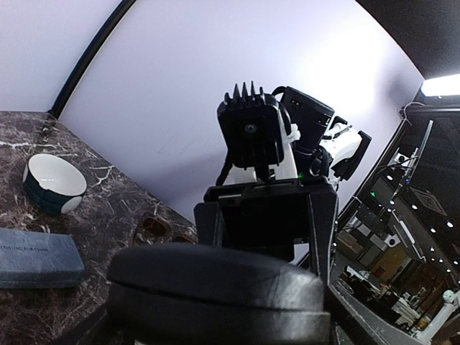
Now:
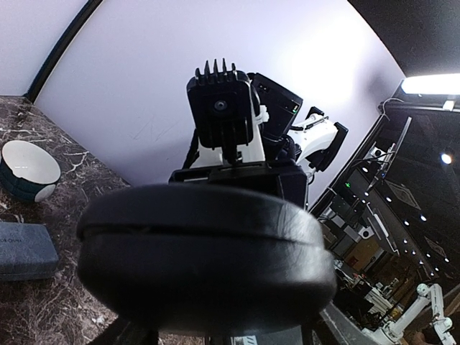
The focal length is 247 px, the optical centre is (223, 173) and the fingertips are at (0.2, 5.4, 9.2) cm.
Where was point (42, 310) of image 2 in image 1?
[66, 318]
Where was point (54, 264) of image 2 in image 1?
[80, 273]
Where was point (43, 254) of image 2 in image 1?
[69, 263]
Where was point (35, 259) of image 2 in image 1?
[61, 268]
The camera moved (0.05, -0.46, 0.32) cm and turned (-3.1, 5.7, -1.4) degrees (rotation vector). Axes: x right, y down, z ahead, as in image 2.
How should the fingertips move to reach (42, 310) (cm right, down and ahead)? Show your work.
Same point in image 1: (66, 318)
Lens distortion: too large to triangulate
Depth ≈ 19.6 cm
Right of the camera ≈ -20.6 cm
Down from the camera ≈ 15.5 cm
Offset = (right, down, depth) - fingertips = (-20.6, 15.5, 19.6) - (0.2, 5.4, 9.2) = (-20.8, 10.1, 10.4) cm
Between the fingers? no
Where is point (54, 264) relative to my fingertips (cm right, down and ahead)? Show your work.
Same point in image 1: (80, 273)
Lens distortion: too large to triangulate
Depth ≈ 23.8 cm
Right of the camera ≈ -20.6 cm
Down from the camera ≈ 11.0 cm
Offset = (right, down, depth) - fingertips = (-20.6, 11.0, 23.8) - (0.2, 5.4, 9.2) = (-20.8, 5.6, 14.6) cm
Between the fingers? no
